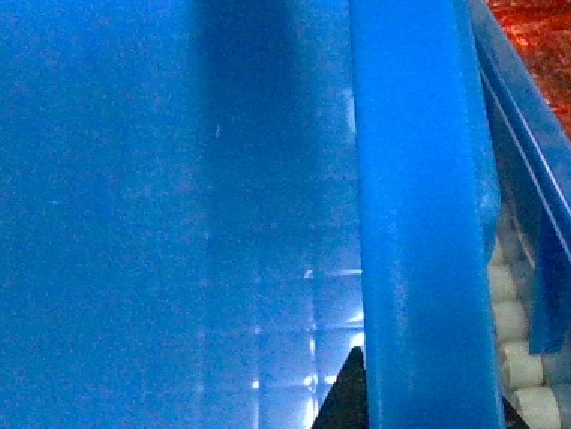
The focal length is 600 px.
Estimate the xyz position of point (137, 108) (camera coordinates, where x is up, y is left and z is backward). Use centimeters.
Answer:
(4.8, 6.7, -28.6)

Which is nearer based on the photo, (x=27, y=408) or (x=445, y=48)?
(x=445, y=48)

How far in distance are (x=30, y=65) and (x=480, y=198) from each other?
28.1cm

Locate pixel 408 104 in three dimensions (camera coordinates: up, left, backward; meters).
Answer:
(0.015, -0.017, -0.082)

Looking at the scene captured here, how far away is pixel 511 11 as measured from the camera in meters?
0.454

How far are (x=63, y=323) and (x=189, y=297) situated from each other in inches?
2.06

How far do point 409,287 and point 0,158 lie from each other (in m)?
0.263

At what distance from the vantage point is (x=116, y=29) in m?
0.306

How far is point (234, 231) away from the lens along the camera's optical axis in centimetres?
25.5

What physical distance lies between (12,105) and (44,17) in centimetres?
5.2

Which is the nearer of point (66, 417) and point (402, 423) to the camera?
point (402, 423)

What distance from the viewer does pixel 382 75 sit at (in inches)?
3.32

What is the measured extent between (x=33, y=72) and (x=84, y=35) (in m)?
0.030

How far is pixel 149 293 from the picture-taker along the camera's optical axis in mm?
247

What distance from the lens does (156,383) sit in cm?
23.5

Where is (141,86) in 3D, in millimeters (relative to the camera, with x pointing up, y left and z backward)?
(60, 66, -291)

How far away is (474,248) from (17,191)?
251 mm

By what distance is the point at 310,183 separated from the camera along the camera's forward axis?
262mm

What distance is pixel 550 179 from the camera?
8.90 inches

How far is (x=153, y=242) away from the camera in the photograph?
0.833 ft

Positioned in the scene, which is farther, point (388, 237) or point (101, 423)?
point (101, 423)
